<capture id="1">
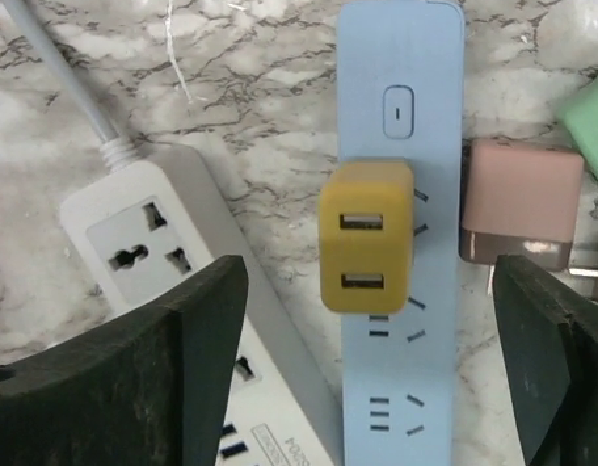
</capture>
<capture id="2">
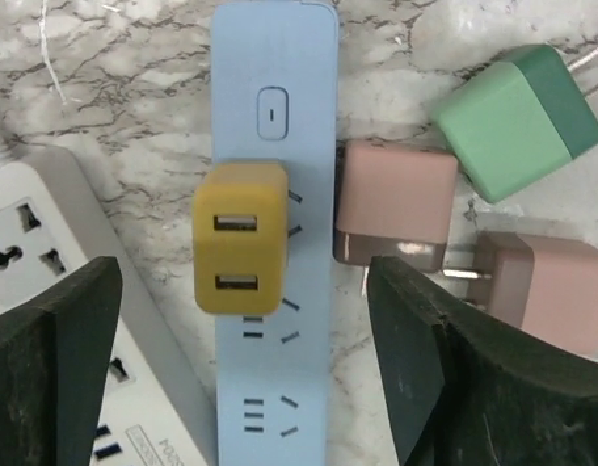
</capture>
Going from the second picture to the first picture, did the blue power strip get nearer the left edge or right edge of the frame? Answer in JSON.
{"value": "right edge"}
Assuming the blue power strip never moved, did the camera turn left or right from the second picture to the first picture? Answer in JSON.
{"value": "left"}
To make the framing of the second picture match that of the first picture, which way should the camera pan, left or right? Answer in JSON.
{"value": "left"}
